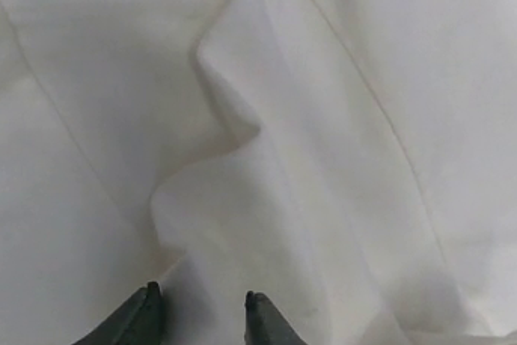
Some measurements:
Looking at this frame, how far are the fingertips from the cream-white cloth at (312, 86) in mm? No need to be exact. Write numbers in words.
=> seventy-two millimetres
